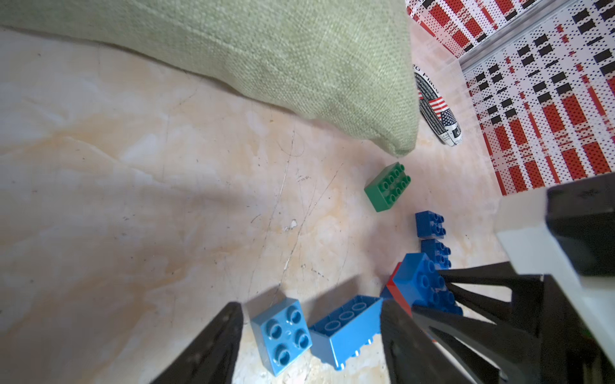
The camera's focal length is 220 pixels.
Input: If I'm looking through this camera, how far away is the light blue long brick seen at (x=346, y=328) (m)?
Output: Roughly 0.160 m.
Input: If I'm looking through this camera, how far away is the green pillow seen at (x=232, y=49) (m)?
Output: Roughly 0.108 m.
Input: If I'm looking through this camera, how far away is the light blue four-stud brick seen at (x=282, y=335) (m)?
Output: Roughly 0.141 m.
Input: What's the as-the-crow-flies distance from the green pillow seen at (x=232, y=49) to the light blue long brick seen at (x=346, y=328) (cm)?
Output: Roughly 18.2 cm.
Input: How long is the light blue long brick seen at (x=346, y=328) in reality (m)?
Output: Roughly 0.068 m.
